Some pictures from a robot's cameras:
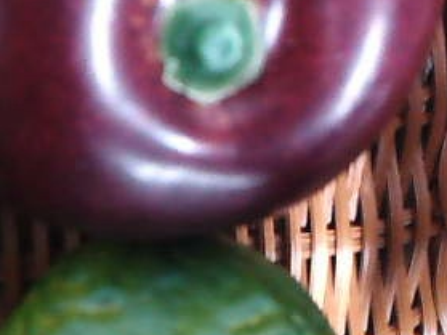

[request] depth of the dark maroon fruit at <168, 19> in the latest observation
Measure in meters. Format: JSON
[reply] {"answer_m": 0.079}
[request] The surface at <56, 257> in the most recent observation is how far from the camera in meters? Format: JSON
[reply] {"answer_m": 0.138}
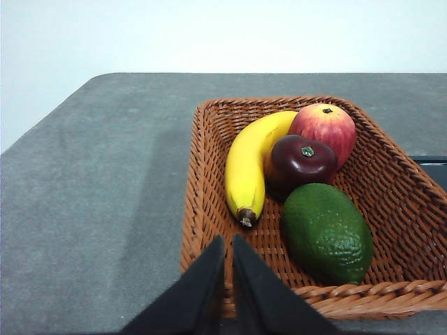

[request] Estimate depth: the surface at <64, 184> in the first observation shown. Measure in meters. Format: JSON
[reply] {"answer_m": 0.082}
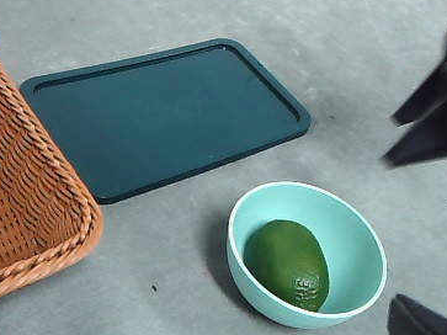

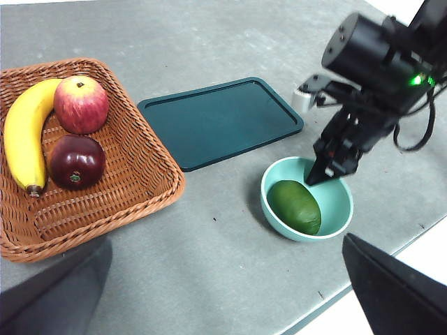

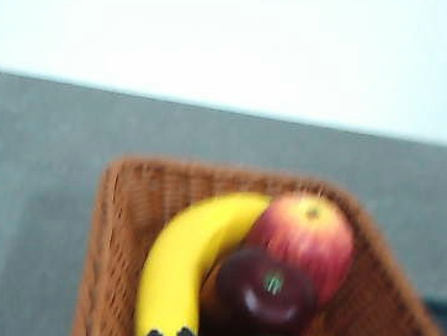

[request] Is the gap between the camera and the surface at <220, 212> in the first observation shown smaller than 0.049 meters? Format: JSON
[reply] {"answer": false}
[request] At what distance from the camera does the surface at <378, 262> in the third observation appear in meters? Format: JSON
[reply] {"answer_m": 0.428}
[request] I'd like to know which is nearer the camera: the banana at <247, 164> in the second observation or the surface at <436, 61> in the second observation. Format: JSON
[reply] {"answer": "banana at <247, 164> in the second observation"}
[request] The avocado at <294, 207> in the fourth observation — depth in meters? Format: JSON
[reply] {"answer_m": 0.402}
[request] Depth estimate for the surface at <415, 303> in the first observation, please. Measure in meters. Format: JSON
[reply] {"answer_m": 0.156}
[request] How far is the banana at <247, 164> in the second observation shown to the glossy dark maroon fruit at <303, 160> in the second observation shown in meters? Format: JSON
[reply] {"answer_m": 0.053}
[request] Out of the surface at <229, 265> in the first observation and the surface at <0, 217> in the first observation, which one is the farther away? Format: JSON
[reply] {"answer": "surface at <0, 217> in the first observation"}
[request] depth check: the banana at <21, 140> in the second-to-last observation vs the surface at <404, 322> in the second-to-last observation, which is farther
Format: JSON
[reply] {"answer": "banana at <21, 140> in the second-to-last observation"}
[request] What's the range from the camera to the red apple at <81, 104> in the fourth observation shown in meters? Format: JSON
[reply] {"answer_m": 0.416}
